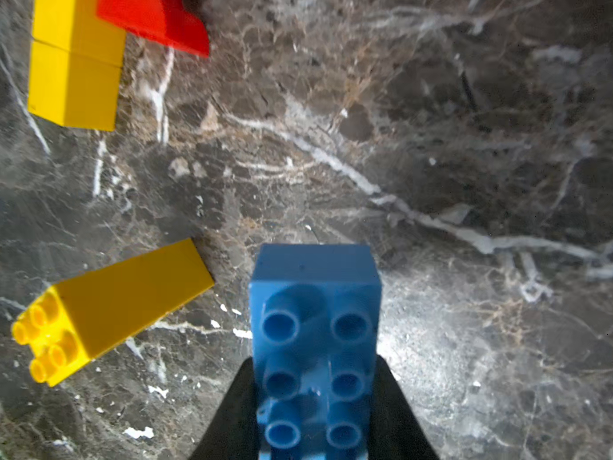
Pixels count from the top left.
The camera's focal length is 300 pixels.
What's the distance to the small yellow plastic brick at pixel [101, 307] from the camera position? 127 millimeters
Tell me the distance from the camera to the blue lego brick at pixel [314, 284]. 71 millimeters
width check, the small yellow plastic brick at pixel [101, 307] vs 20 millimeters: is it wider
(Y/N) Y
